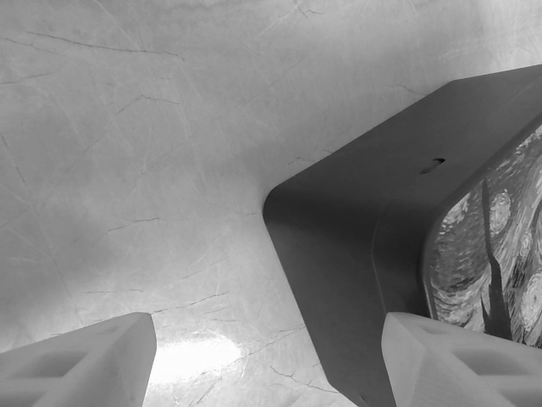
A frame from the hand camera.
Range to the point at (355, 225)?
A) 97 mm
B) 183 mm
A
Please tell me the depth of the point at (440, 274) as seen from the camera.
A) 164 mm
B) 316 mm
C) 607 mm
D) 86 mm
D
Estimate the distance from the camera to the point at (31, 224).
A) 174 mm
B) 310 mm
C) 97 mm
C
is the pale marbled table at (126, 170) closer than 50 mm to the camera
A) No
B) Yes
A
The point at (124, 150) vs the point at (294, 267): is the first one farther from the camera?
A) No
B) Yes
A
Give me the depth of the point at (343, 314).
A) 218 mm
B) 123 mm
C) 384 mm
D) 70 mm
B
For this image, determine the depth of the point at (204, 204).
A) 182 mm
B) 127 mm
B
